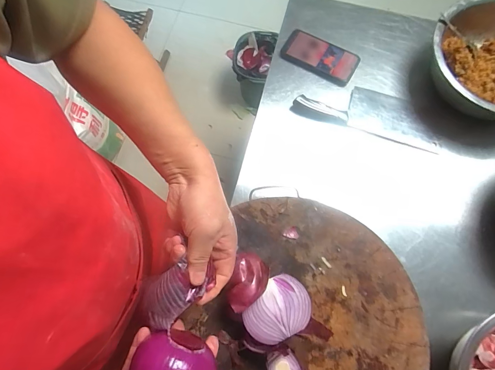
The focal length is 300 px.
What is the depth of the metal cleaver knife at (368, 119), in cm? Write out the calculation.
Edges: (292, 101), (438, 143)
True size across the view ≈ 32.7 cm
Size in pixels = sqrt((438 - 292)^2 + (143 - 101)^2) = 152 px
Depth = focal length * true size / size in pixels = 300 * 32.7 / 152 = 64.5 cm
